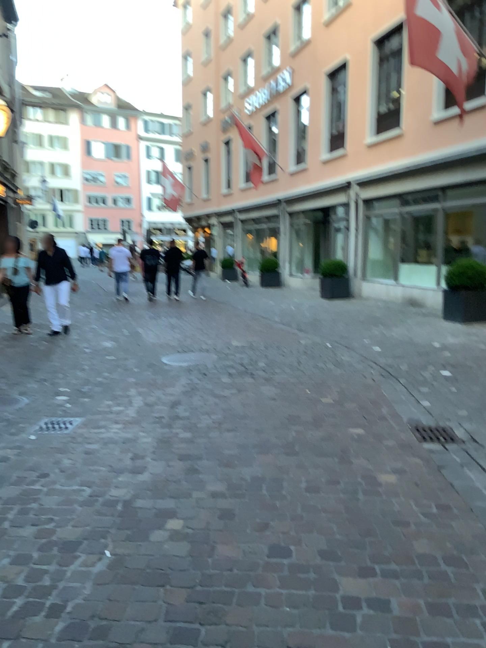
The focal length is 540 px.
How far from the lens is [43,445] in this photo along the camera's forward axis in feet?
12.3

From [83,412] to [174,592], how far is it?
2661mm

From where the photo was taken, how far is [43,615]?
1.93 m

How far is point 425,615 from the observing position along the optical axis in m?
1.92

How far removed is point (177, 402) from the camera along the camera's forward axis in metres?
4.63

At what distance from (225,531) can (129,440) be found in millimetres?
1431

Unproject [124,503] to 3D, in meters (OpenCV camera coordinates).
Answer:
(-0.62, 0.98, 2.81)

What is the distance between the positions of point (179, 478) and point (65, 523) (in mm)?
717

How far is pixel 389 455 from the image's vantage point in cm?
356

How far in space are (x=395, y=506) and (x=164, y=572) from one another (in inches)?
50.3

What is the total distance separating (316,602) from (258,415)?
7.63ft

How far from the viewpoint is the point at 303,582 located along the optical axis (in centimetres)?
213

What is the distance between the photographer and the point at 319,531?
8.38 feet

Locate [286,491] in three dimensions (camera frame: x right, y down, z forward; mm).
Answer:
(245, 968, 2988)

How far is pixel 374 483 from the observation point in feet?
10.2

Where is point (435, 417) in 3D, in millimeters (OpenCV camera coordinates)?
(1550, 808, 4312)

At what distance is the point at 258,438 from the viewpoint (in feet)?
12.6
